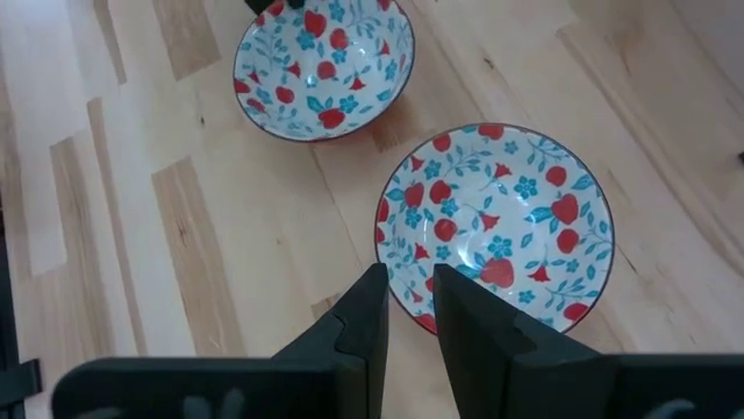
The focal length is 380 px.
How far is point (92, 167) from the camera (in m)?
0.32
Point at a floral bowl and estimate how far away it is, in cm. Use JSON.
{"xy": [492, 207], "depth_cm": 24.0}
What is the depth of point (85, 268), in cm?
29.8
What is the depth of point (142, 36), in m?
0.35
